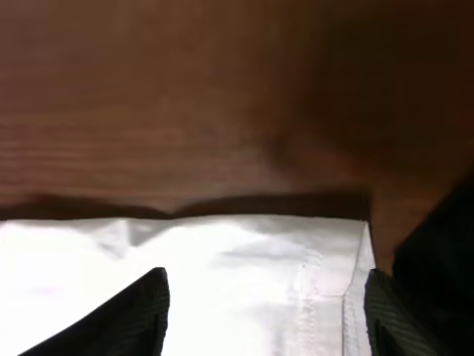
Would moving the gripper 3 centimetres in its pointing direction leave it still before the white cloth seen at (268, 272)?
yes
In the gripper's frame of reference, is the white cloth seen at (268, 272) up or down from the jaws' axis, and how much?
3.3 centimetres down
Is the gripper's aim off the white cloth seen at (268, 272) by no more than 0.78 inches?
no
